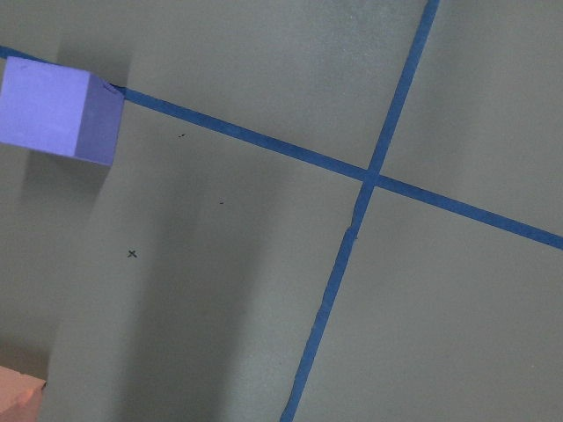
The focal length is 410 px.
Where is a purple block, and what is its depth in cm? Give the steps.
Pixel: (59, 110)
Opposite edges: (51, 152), (68, 67)
Apparent size = √((68 − 51)² + (152 − 67)²) = 87 px
Actual size ≈ 5.8 cm
Depth = focal length × actual size / apparent size = 410 × 5.8 / 87 = 27.3 cm
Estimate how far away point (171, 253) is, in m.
0.334
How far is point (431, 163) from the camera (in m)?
0.332
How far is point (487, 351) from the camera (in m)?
0.333
